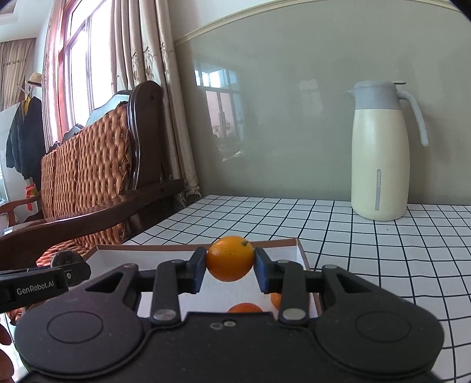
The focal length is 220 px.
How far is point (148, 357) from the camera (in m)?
0.039
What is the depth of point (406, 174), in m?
0.329
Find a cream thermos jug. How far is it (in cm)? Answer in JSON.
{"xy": [380, 141], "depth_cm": 32.4}
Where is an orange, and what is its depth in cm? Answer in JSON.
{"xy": [229, 257], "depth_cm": 12.8}
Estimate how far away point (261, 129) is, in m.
0.584
